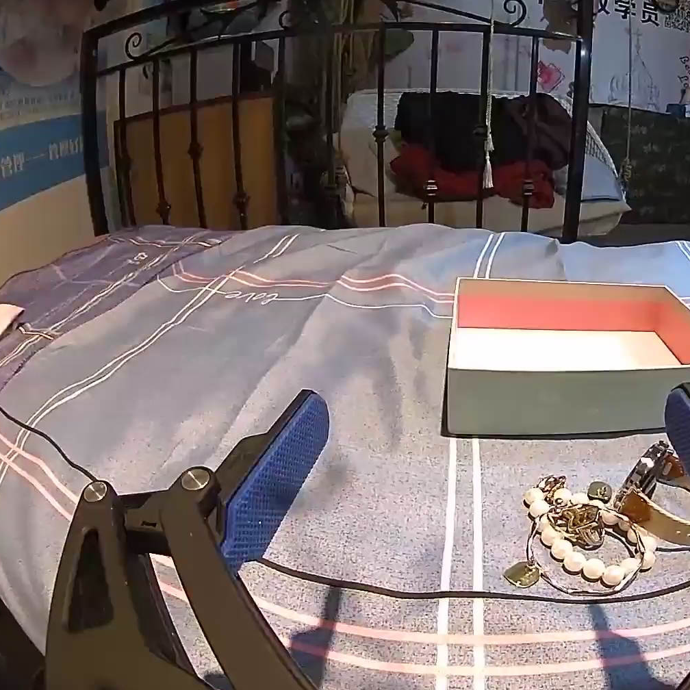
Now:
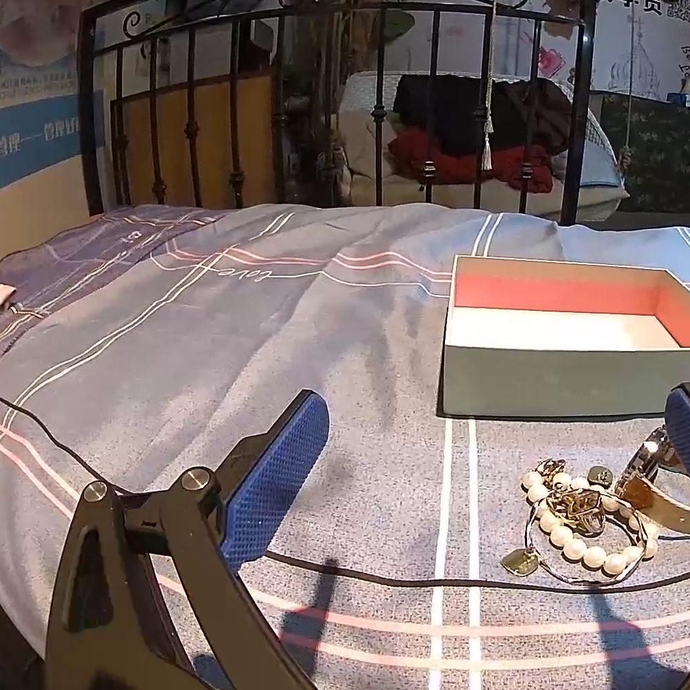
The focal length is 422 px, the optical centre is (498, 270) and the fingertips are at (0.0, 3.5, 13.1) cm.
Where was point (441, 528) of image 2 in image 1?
[446, 542]
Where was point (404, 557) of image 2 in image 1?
[411, 571]
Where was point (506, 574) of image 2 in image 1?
[509, 586]
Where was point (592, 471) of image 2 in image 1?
[592, 486]
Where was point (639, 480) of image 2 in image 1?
[636, 495]
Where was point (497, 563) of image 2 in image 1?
[500, 575]
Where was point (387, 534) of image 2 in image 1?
[395, 550]
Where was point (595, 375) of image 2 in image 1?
[593, 394]
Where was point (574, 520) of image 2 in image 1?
[574, 534]
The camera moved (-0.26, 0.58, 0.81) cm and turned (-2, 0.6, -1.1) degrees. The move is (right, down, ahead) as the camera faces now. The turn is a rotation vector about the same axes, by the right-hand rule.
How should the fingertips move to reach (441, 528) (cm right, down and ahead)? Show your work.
Same point in image 1: (446, 542)
Lens distortion: too large to triangulate
Depth ≈ 16.0 cm
Right of the camera ≈ -2.5 cm
Down from the camera ≈ 11.4 cm
From the fingertips = (right, down, depth) - fingertips = (-2.5, 11.4, 16.0) - (0.0, 3.5, 13.1) = (-2.5, 7.9, 2.9) cm
Between the fingers? no
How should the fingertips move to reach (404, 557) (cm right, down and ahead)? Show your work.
Same point in image 1: (411, 571)
Lens distortion: too large to triangulate
Depth ≈ 13.9 cm
Right of the camera ≈ -3.8 cm
Down from the camera ≈ 11.7 cm
From the fingertips = (right, down, depth) - fingertips = (-3.8, 11.7, 13.9) - (0.0, 3.5, 13.1) = (-3.8, 8.2, 0.8) cm
Between the fingers? no
